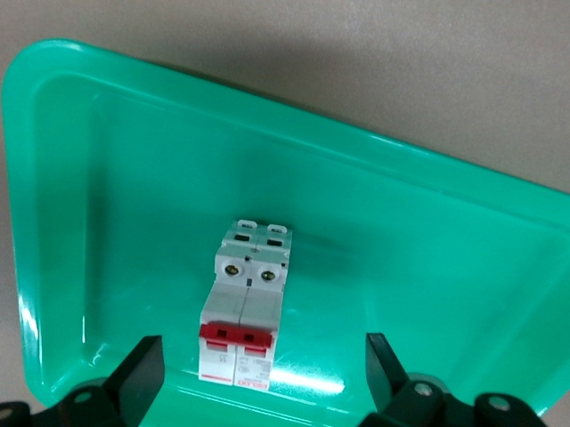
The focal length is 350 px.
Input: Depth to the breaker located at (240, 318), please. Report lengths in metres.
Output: The camera is 0.153 m from the breaker located at (240, 318).
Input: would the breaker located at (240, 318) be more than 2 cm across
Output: yes
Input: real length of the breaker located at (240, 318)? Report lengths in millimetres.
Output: Maybe 84 mm.
